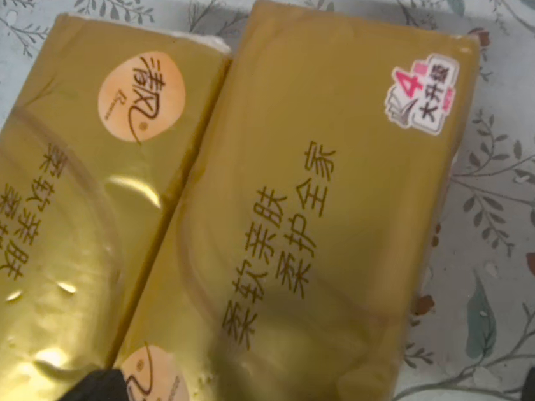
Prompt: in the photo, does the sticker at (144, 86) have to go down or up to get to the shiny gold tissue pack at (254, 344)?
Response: down

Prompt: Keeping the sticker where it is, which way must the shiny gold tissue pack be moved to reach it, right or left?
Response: left

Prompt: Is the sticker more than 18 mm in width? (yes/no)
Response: yes

